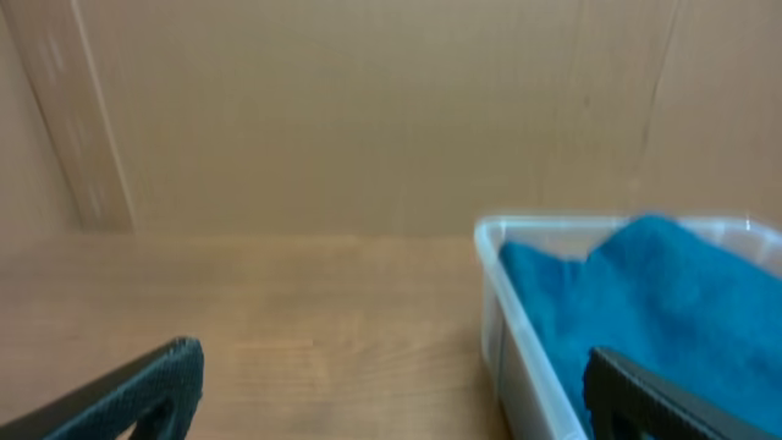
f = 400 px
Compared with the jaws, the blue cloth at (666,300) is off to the right.
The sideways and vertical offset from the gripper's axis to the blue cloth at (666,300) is 191 millimeters right and 97 millimeters down.
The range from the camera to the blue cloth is 273 millimeters.
